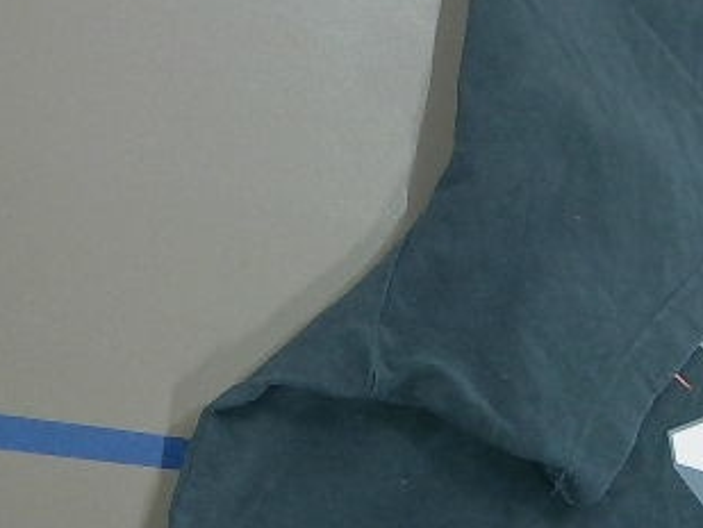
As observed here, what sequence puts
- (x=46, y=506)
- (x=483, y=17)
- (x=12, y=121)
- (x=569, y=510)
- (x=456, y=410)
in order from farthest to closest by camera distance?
1. (x=483, y=17)
2. (x=569, y=510)
3. (x=456, y=410)
4. (x=12, y=121)
5. (x=46, y=506)

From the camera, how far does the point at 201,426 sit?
13.55 inches

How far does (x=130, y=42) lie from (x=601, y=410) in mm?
216

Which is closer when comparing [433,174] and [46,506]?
[46,506]

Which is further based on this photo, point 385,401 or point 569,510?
point 569,510

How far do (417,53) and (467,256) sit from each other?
84mm

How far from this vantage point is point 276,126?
1.252 feet

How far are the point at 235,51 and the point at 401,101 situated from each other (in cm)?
6.6

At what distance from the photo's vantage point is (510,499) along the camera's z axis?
0.382 meters

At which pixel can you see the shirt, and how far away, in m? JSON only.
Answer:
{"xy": [672, 278], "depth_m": 0.436}

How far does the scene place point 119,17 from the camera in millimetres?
367

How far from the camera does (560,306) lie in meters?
0.406

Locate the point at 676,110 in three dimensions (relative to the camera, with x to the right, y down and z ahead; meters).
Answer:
(0.146, -0.069, 0.463)

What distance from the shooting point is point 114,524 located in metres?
0.330

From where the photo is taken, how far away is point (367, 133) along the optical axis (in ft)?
1.300

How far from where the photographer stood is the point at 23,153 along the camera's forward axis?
0.345 meters

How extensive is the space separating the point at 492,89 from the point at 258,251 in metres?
0.119

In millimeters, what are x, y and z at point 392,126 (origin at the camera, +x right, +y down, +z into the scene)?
(16, -52, 402)
